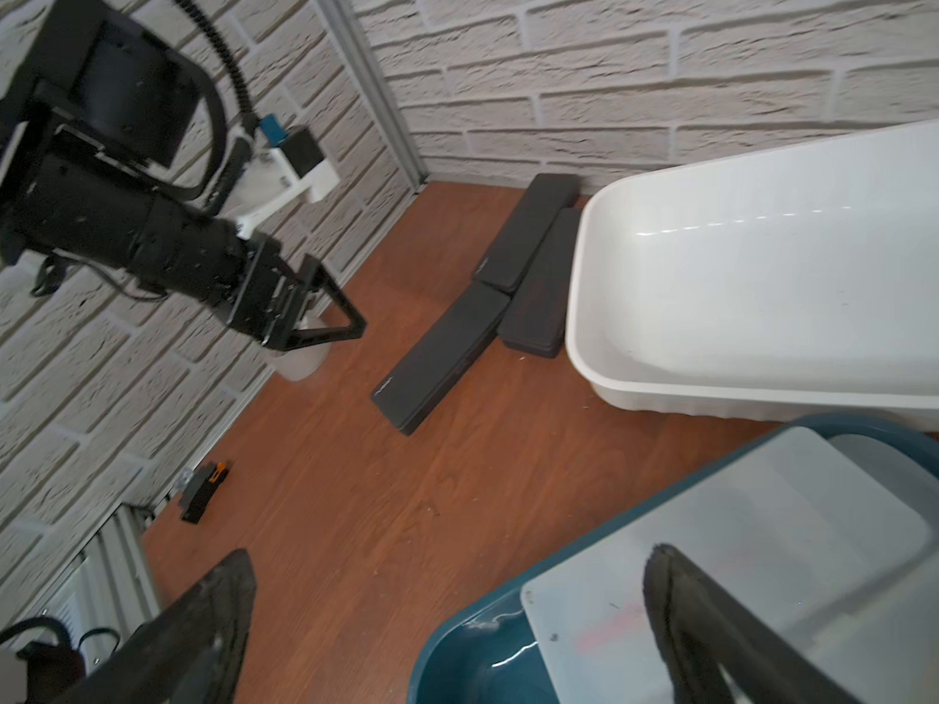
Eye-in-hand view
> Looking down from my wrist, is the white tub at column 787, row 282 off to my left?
no
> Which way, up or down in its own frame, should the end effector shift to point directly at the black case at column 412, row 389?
down
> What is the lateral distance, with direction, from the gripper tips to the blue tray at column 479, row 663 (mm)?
18 right
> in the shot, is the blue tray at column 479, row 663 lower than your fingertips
yes
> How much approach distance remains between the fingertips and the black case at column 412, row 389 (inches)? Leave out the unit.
12.8
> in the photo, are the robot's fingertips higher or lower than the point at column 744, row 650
higher
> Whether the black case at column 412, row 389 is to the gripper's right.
no
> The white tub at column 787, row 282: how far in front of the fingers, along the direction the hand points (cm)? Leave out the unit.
28.8
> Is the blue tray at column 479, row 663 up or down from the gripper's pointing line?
down
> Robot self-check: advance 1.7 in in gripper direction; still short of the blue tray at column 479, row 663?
yes
